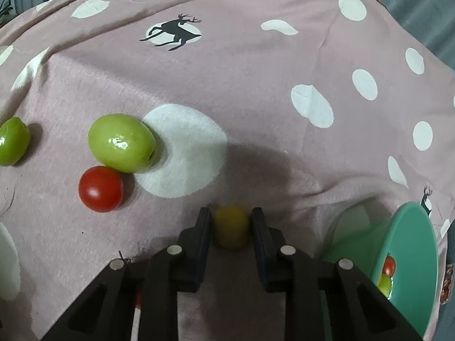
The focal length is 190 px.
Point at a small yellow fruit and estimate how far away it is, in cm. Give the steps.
Pixel: (231, 228)
Endpoints: (230, 205), (232, 250)
Span in pixels = √((232 − 230)² + (250 − 205)²) = 45 px
True span ≈ 2.8 cm
Depth = focal length × true span ÷ span in pixels = 190 × 2.8 ÷ 45 = 11.8 cm
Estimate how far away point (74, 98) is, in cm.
10.7
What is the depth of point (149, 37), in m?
0.17
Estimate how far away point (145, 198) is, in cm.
11.8
